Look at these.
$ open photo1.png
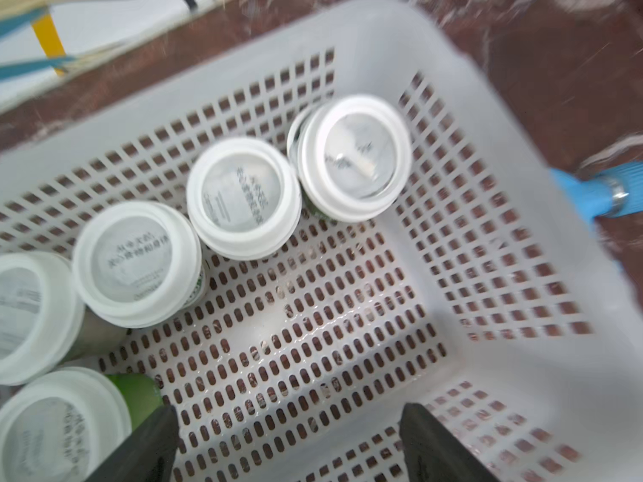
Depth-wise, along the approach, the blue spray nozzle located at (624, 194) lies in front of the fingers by 153 mm.
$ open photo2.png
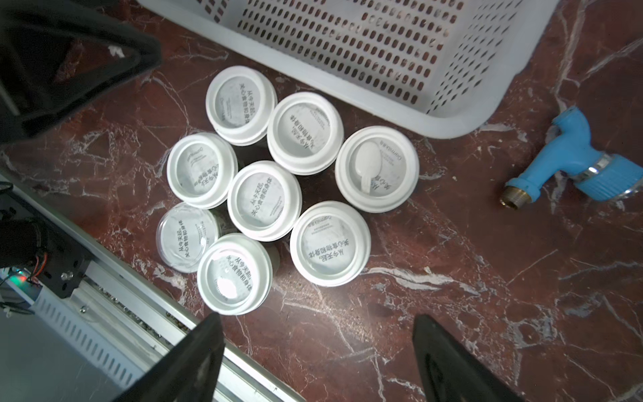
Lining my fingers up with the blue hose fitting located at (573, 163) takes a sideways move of 244 mm right.
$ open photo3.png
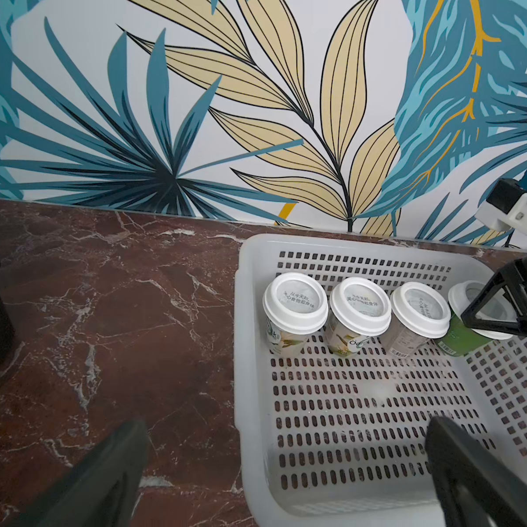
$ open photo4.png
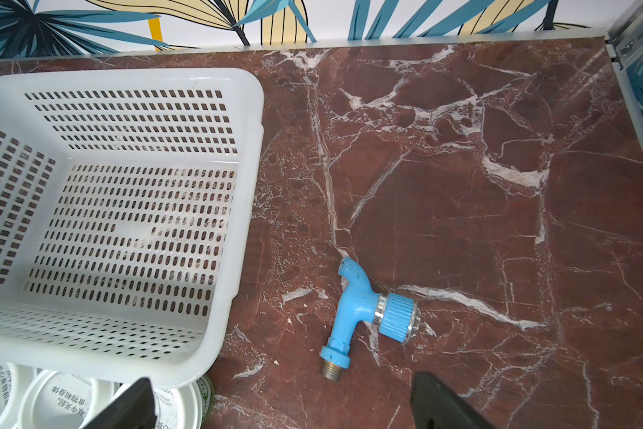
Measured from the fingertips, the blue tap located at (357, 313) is 177 mm away.
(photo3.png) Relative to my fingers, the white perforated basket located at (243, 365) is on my left.
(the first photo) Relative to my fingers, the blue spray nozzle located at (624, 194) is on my right.
